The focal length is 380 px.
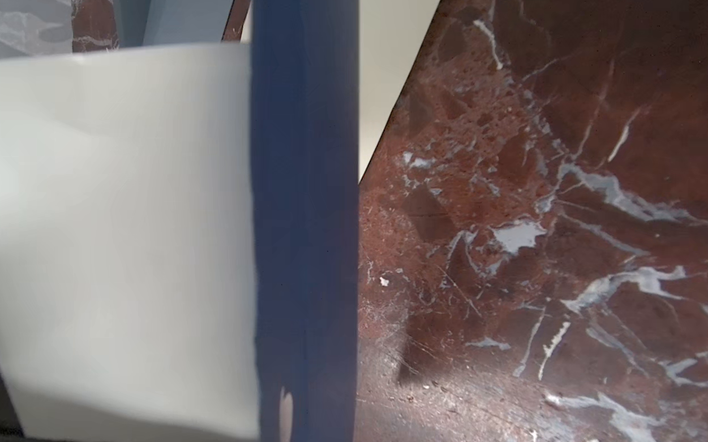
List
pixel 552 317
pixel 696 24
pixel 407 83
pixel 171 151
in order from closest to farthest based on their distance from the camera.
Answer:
1. pixel 171 151
2. pixel 696 24
3. pixel 552 317
4. pixel 407 83

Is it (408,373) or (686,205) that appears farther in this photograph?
(408,373)

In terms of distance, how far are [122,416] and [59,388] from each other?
1.5cm

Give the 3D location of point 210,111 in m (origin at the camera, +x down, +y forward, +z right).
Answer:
(-0.018, 0.067, -0.026)

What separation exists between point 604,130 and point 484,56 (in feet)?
0.21

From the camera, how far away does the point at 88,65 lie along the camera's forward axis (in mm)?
61

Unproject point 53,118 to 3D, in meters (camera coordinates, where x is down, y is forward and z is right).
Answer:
(-0.017, 0.061, -0.054)

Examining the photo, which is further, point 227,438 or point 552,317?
point 552,317

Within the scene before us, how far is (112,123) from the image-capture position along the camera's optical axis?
0.06 m

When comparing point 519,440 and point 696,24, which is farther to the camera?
point 519,440

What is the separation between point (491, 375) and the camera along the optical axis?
0.22 m

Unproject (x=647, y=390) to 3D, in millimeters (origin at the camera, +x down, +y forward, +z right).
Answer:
(71, 192, 126)

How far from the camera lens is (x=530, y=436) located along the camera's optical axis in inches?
8.51

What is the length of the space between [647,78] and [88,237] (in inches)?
8.43

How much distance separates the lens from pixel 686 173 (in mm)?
184

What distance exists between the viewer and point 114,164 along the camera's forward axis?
65 mm

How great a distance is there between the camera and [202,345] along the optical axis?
0.08 m

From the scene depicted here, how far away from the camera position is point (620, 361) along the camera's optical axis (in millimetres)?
196

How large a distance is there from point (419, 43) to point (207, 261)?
194mm

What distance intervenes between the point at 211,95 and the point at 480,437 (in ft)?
0.77

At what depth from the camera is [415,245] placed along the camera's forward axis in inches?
9.50

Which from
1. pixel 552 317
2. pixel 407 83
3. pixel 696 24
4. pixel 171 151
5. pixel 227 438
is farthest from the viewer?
pixel 407 83

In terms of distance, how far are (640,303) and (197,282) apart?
0.20m
